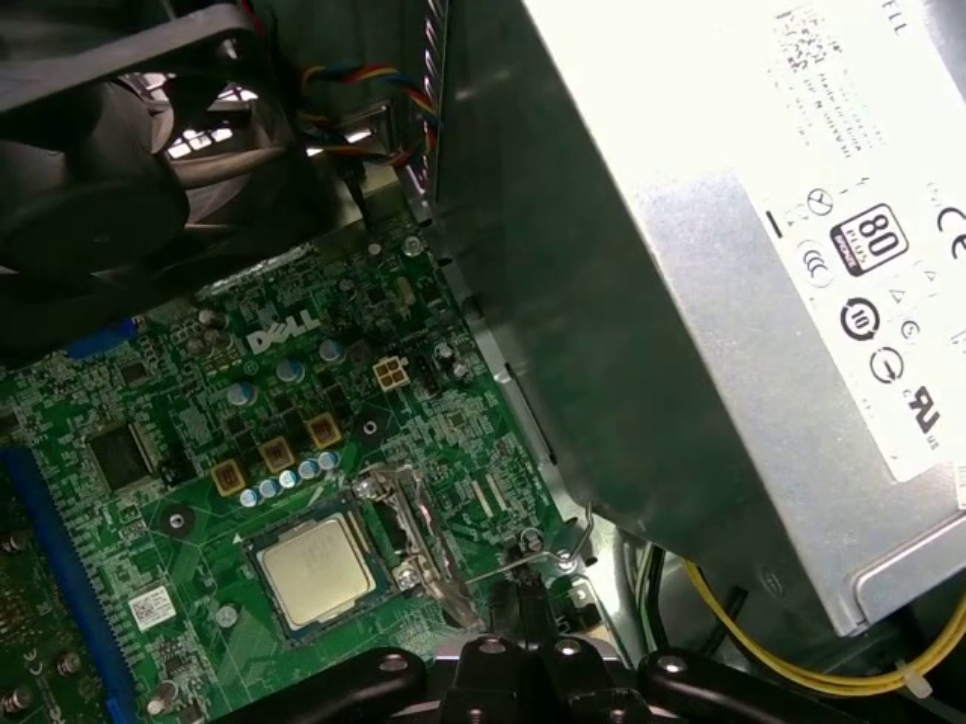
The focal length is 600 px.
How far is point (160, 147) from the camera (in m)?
0.12
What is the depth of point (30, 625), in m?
0.17
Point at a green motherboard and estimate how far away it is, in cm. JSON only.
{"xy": [290, 474], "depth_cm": 21.0}
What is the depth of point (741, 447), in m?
0.09
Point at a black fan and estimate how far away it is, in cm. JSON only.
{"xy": [115, 227], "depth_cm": 12.4}
